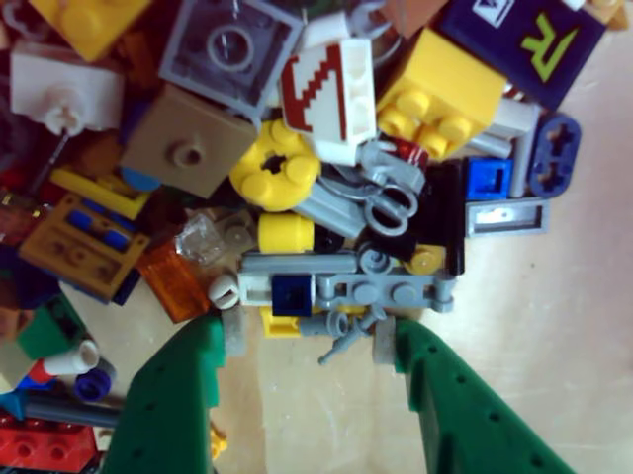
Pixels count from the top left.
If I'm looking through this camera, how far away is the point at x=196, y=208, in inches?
3.3

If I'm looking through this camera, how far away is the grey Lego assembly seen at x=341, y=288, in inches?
3.6

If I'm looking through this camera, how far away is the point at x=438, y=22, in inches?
2.5

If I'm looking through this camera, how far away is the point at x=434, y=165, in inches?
3.3

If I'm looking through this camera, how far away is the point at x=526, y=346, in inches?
4.2

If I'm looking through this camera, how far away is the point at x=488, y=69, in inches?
2.7

